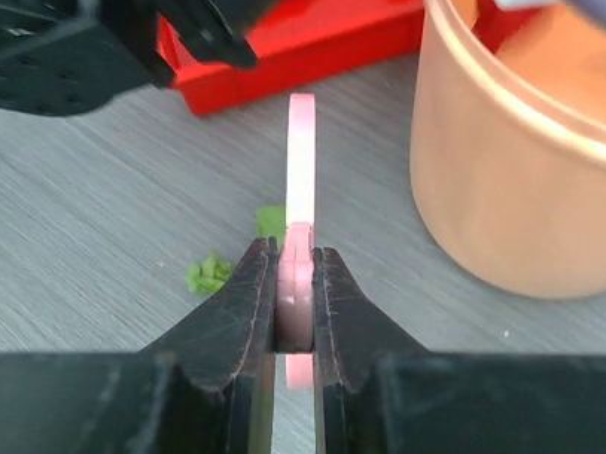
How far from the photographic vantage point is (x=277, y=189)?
50.9 centimetres

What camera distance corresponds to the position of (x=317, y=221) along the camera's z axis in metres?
0.49

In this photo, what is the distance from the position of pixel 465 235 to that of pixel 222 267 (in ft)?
0.61

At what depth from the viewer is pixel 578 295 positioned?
42.0 centimetres

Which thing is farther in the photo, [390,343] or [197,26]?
[197,26]

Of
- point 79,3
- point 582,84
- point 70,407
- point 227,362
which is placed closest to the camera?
point 70,407

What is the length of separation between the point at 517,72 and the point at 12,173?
46.5 centimetres

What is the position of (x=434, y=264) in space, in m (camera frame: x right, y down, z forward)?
(0.106, 0.029, 0.473)

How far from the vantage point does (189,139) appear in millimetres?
535

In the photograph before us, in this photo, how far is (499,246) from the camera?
382 mm

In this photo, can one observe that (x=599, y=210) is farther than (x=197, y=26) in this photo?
Yes

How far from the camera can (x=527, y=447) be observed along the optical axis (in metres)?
0.03

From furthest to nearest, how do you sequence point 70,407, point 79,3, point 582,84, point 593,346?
point 582,84 > point 593,346 > point 79,3 > point 70,407

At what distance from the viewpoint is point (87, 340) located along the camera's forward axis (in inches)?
18.30

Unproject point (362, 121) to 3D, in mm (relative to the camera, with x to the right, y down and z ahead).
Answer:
(55, -98, 533)

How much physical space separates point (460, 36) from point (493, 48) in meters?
0.23

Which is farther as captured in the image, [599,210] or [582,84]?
[582,84]

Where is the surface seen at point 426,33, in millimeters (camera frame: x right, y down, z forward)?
(71, -111, 325)

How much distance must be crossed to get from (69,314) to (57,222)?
8.6cm

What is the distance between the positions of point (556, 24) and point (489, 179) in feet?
0.71

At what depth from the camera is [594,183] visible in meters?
0.27

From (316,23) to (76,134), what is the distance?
26.0cm

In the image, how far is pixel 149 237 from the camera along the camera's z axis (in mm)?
498
